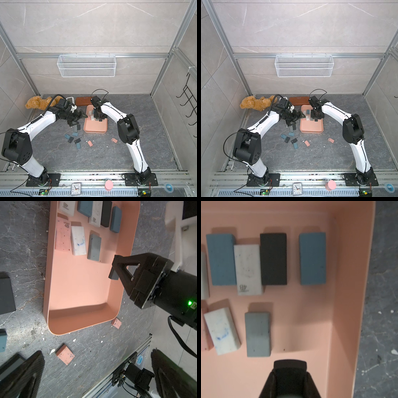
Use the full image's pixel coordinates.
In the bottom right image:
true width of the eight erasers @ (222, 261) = 24 millimetres
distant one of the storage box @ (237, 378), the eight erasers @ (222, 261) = the storage box
